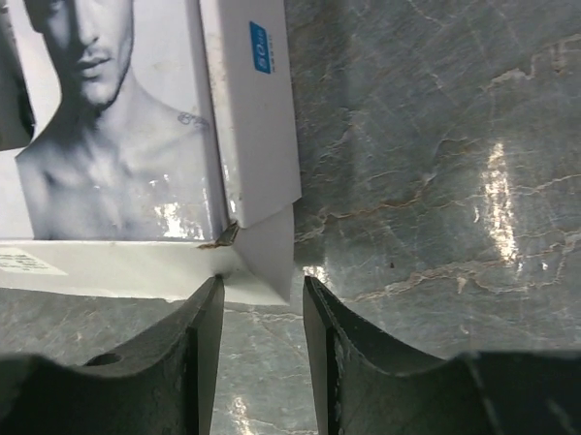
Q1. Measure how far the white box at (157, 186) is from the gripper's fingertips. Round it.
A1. 0.06 m

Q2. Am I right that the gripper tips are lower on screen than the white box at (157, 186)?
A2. yes

